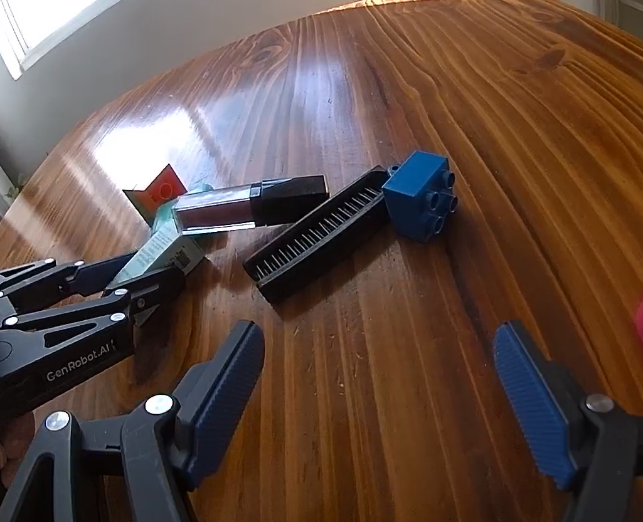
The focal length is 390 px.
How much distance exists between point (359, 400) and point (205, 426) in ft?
0.269

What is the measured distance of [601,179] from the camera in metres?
0.167

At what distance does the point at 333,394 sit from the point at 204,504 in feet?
0.251

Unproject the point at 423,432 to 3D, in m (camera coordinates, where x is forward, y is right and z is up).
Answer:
(0.129, 0.035, -0.064)

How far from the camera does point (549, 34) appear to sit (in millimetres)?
300

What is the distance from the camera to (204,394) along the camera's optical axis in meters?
0.084

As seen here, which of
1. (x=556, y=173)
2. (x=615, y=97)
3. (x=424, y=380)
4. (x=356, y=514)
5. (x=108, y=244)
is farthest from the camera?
(x=108, y=244)

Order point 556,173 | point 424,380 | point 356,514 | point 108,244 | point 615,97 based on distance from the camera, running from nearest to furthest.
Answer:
point 356,514, point 424,380, point 556,173, point 615,97, point 108,244

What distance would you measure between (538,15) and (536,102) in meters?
0.238

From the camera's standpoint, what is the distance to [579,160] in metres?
0.181

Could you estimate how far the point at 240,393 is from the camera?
0.099 metres

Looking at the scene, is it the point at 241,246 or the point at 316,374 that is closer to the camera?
the point at 316,374

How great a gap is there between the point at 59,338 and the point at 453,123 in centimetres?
26.3

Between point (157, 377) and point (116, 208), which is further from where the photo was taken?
point (116, 208)

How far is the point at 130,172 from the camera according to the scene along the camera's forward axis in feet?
1.244

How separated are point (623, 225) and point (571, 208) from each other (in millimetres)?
29

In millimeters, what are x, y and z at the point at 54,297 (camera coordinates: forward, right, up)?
(198, -168, -27)

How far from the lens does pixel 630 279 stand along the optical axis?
129mm

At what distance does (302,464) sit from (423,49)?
0.378 m

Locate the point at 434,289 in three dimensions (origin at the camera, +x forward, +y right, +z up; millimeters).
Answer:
(166, 50, -13)

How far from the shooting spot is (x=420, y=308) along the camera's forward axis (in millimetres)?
163

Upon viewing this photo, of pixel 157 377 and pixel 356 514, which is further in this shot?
pixel 157 377

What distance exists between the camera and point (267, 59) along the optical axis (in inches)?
18.85
